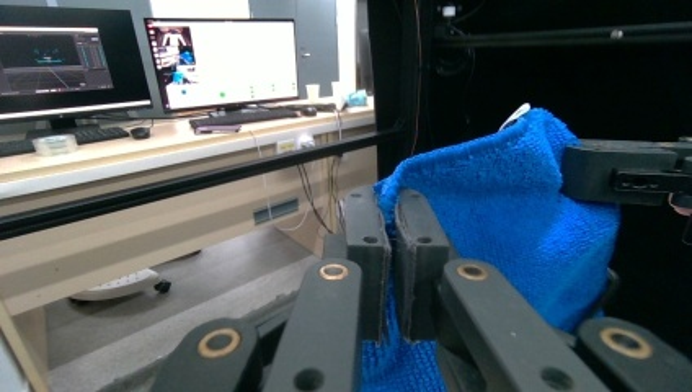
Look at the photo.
Question: From this vantage point, how far off is point (x=457, y=136)?
A. 140 centimeters B. 34 centimeters C. 69 centimeters D. 284 centimeters
Answer: A

Question: From this vantage point, how far off is the towel at (x=524, y=214)?
A. 67 centimeters B. 33 centimeters C. 8 centimeters D. 16 centimeters
Answer: D

Question: From this vantage point, how far off is point (x=332, y=291)?
A. 7 centimeters B. 12 centimeters
Answer: A

Question: From this vantage point, how far off is point (x=501, y=111)?
A. 124 centimeters B. 212 centimeters
Answer: A

Question: From this vantage point, how far off is point (x=211, y=79)?
A. 150 centimeters B. 277 centimeters
Answer: A

Question: From this vantage point, how far off is point (x=240, y=239)?
A. 205 centimeters B. 100 centimeters
Answer: A

Question: Estimate the distance between the camera and point (x=400, y=102).
A. 37 centimeters B. 136 centimeters C. 262 centimeters D. 71 centimeters
Answer: B

Question: The towel at (x=524, y=214) to point (x=400, y=102), how far?
A. 63 centimeters B. 126 centimeters
Answer: B

